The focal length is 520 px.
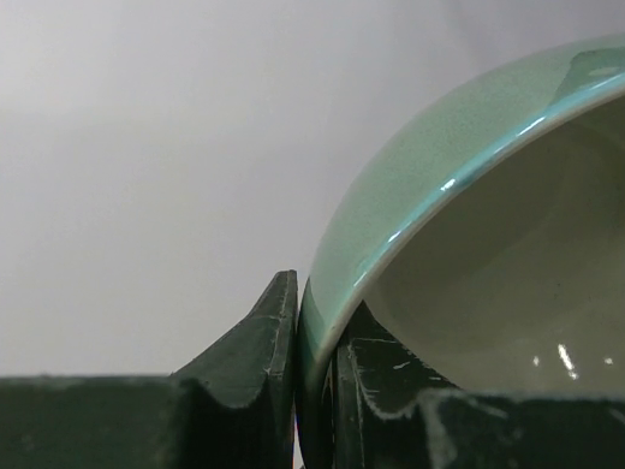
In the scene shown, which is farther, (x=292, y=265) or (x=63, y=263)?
(x=63, y=263)

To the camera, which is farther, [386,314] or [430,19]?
[430,19]

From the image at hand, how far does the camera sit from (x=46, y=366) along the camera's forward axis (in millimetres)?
500

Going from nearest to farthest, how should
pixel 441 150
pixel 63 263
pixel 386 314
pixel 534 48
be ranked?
pixel 441 150
pixel 386 314
pixel 534 48
pixel 63 263

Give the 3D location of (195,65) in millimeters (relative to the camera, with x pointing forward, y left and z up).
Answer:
(408, 93, 134)

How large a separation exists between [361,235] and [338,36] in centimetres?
32.0

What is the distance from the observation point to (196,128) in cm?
42.0

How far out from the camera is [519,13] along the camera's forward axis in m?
0.362

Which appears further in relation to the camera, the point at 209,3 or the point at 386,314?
the point at 209,3

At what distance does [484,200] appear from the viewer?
0.548 feet

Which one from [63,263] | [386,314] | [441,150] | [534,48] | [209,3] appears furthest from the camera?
[63,263]

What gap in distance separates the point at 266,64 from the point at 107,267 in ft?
0.747

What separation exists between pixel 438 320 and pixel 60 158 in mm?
384

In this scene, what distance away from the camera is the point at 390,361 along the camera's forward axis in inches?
3.40

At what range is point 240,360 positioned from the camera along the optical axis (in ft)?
0.282

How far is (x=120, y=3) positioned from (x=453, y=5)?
0.842 feet

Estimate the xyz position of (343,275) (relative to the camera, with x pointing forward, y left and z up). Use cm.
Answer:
(9.9, -0.6, -0.8)

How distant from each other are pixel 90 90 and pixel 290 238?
206 millimetres

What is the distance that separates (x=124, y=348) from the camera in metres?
0.481

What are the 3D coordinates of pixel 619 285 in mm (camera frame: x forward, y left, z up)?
(178, -106, -18)

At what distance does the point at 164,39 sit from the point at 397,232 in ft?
1.234

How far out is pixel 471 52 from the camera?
373 mm

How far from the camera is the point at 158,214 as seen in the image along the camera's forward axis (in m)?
0.444
